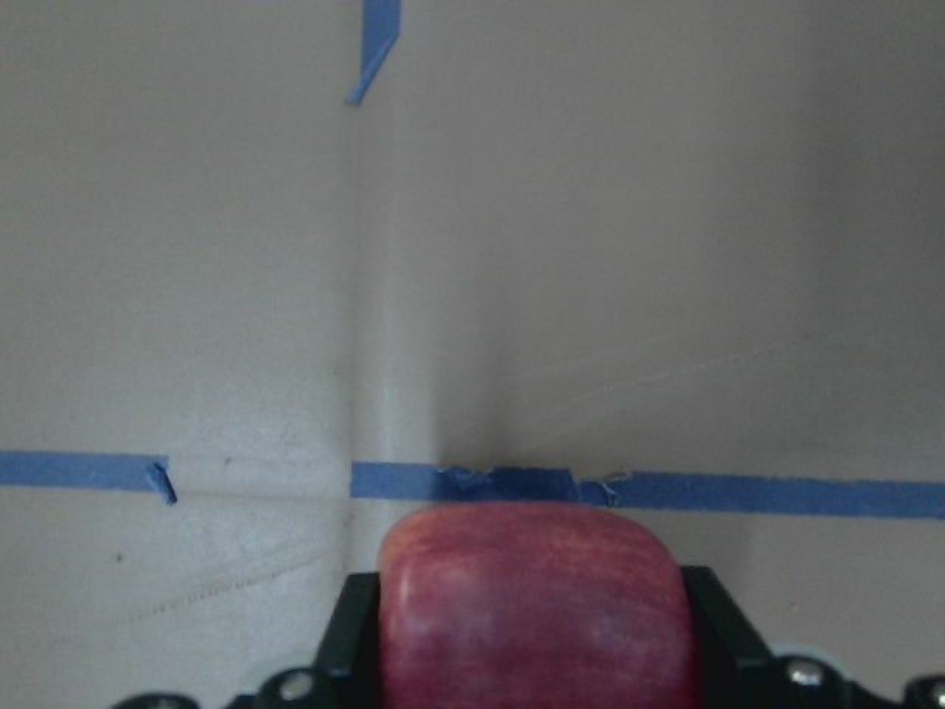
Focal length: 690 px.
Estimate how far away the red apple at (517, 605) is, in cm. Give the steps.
True span ≈ 6.1 cm
Endpoints: (380, 605), (687, 605)
Apparent span = 687 − 380 = 307 px
Depth = focal length × true span / apparent span = 690 × 6.1 / 307 = 13.7 cm
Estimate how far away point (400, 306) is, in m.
0.184
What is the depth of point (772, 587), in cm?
18.2
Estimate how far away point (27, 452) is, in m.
0.191
